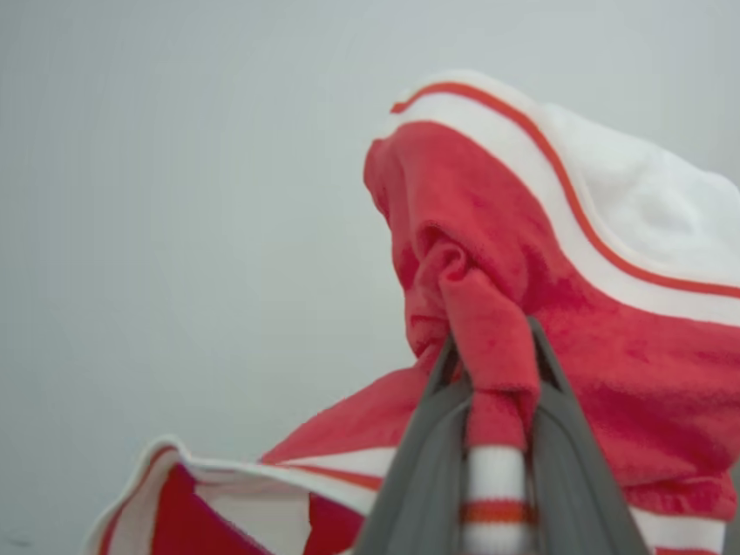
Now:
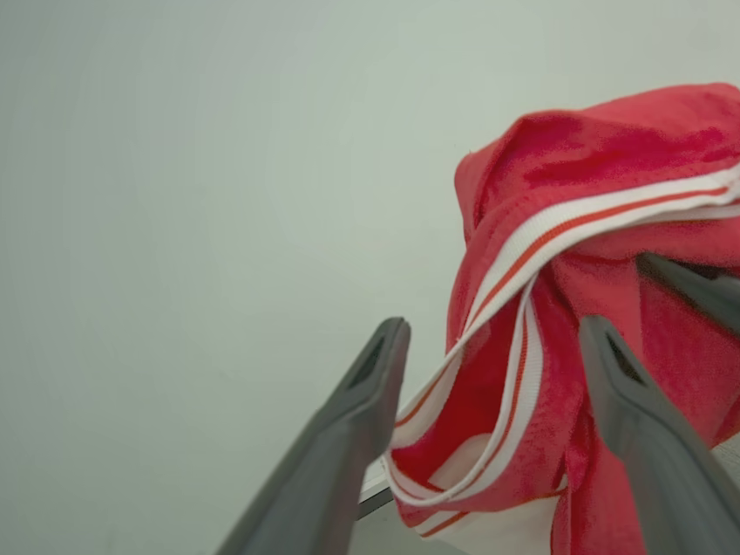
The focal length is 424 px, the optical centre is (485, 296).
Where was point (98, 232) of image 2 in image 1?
[273, 182]
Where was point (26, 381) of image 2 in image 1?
[190, 310]
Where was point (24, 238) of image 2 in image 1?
[211, 179]
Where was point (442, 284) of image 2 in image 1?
hidden
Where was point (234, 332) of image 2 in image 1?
[369, 293]
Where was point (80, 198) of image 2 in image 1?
[263, 148]
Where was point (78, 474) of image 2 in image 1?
[216, 402]
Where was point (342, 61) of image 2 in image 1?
[510, 40]
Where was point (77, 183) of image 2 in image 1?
[262, 134]
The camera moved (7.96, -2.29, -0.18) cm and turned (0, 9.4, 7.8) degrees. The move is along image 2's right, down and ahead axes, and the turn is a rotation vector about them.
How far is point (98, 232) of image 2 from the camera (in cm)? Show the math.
In image 1: (273, 182)
Lens distortion: too large to triangulate
Depth by eye ≈ 43.9 cm
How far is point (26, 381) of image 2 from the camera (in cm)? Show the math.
In image 1: (190, 310)
Lens distortion: too large to triangulate
Depth by eye ≈ 44.3 cm
